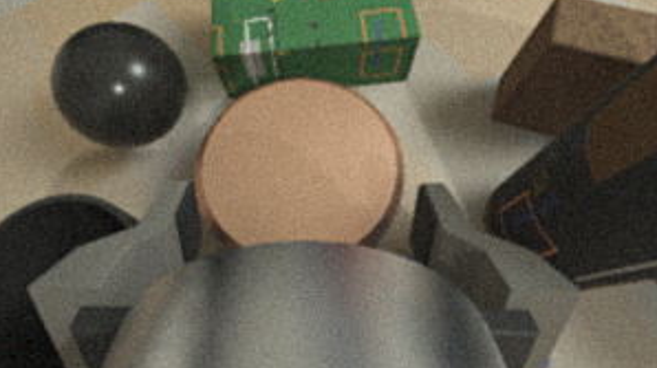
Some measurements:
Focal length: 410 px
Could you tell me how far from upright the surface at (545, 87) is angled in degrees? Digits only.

0

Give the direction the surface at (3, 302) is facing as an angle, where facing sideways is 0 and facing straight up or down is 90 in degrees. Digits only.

1

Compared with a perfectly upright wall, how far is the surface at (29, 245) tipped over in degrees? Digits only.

1

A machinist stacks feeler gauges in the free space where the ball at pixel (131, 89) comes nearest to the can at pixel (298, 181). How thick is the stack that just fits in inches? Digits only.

0.8

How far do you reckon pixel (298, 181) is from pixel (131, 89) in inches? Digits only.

3.0

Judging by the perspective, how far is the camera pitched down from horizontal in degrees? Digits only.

70

